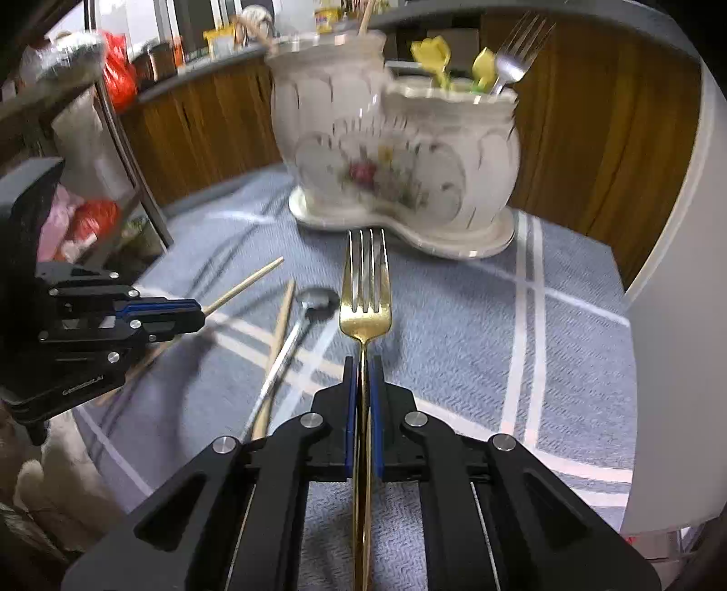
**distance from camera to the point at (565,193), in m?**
0.320 meters

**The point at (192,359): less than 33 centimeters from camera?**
yes

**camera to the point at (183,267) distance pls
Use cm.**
22.5 centimeters

